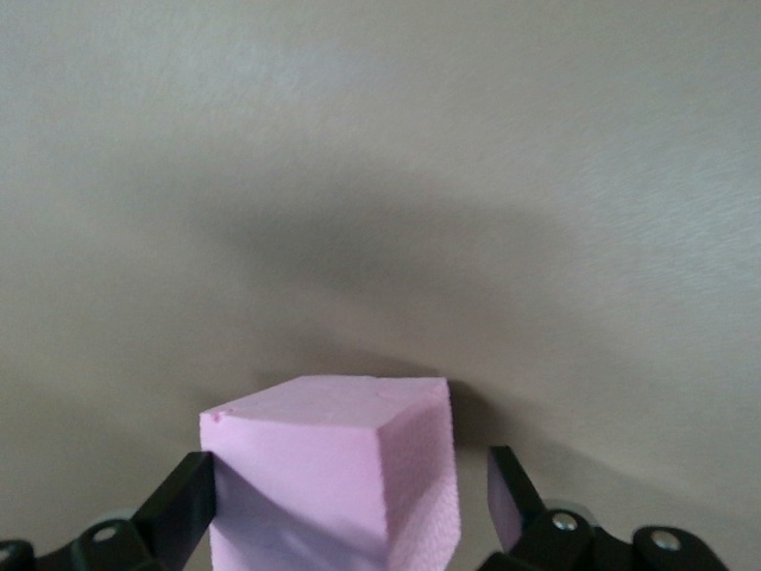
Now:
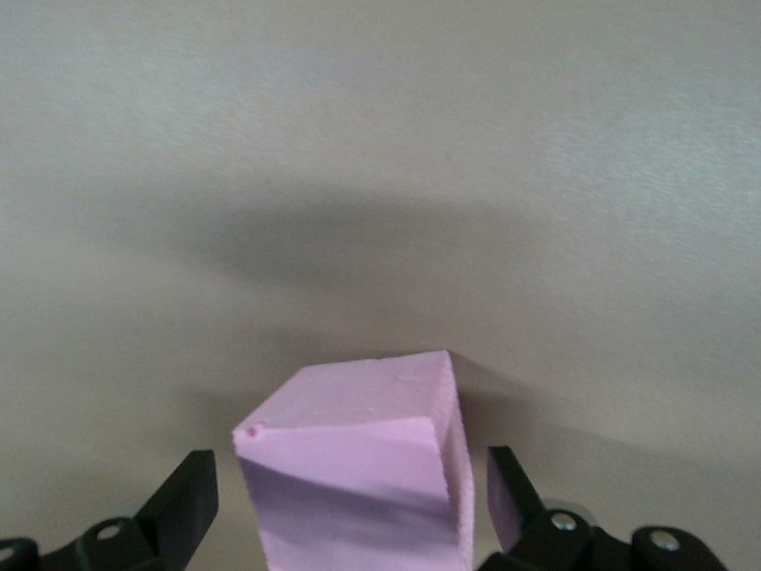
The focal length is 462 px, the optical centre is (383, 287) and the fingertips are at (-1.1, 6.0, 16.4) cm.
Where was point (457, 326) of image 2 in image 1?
[463, 345]
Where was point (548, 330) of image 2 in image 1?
[556, 358]
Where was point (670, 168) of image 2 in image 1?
[710, 208]
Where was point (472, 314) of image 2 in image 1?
[480, 333]
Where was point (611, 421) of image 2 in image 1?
[610, 452]
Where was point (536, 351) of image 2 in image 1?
[542, 379]
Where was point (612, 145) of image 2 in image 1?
[654, 175]
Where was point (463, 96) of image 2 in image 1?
[506, 99]
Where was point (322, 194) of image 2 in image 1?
[345, 180]
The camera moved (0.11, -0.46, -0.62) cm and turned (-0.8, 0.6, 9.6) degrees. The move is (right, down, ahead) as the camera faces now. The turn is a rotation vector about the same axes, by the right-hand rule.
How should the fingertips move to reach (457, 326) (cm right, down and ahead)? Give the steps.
In image 1: (463, 345)
Lens distortion: small
Corrected for the turn = (463, 345) rotated by (0.8, -0.6, -9.6) degrees = (466, 325)
Parallax in x = 466 − 457 = 9 px, too small to triangulate
Estimated depth ≈ 18.0 cm
Right of the camera = (x − centre x) × depth ÷ focal length = (457 − 383) × 18.0 ÷ 462 = 2.9 cm
Down from the camera = (y − centre y) × depth ÷ focal length = (326 − 287) × 18.0 ÷ 462 = 1.5 cm
From the fingertips = (right, down, depth) − fingertips = (2.9, 1.5, 18.0) − (-1.1, 6.0, 16.4) = (4.0, -4.5, 1.6) cm
Between the fingers? no
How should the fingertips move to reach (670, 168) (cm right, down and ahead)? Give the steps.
In image 1: (710, 208)
Lens distortion: small
Corrected for the turn = (710, 208) rotated by (0.8, -0.6, -9.6) degrees = (686, 149)
Parallax in y = 149 − 168 = -19 px
Pixels from centre = 149 − 287 = -138 px
Depth = (focal length × move down − pixels from centre × move ahead) ÷ parallax = (462 × (-0.46) − (-138) × (-0.62)) ÷ (-19) = (-212.52 − 85.56) ÷ (-19) = -298.08 ÷ (-19) = 15.7 cm
Right of the camera ≈ 9.9 cm
Down from the camera ≈ -4.1 cm
From the fingertips = (right, down, depth) − fingertips = (9.9, -4.1, 15.7) − (-1.1, 6.0, 16.4) = (11.0, -10.1, -0.7) cm
Between the fingers? no
